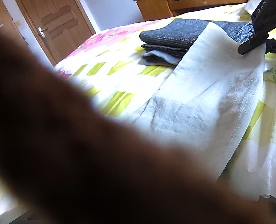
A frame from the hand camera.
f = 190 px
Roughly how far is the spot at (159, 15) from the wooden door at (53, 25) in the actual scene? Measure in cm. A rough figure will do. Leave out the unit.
194

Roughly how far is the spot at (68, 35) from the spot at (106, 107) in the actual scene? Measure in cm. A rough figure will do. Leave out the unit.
294

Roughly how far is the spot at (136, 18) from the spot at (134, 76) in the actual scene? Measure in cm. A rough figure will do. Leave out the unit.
230

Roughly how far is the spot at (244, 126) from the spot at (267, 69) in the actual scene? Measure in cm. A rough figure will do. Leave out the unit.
14

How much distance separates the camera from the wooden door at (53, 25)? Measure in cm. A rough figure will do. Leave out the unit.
254

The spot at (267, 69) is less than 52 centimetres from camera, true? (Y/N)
Y

